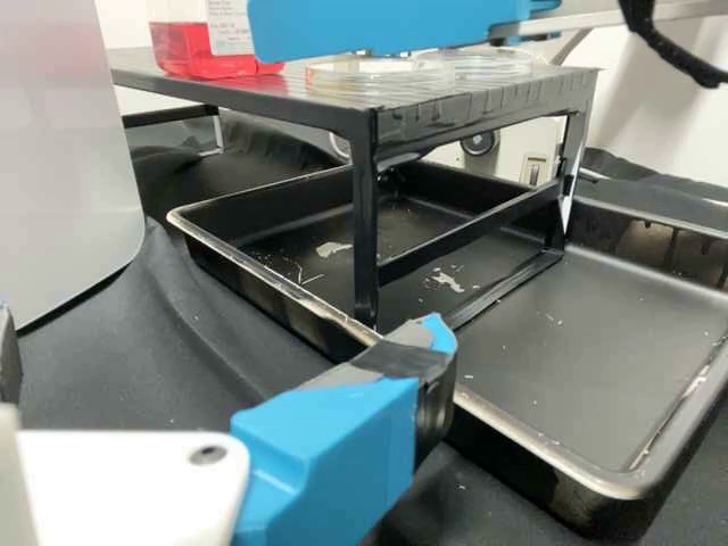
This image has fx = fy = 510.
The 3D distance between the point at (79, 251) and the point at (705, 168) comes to 67.6 centimetres.
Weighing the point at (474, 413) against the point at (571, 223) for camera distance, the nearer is the point at (474, 413).
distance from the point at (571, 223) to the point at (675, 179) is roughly 28.9 centimetres
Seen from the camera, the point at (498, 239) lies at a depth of 45.6 centimetres.
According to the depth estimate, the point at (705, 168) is 62.2 centimetres from the camera.
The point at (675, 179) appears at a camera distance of 62.1 centimetres.
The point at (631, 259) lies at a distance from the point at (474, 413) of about 26.3 centimetres.
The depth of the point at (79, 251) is 36.6 centimetres.
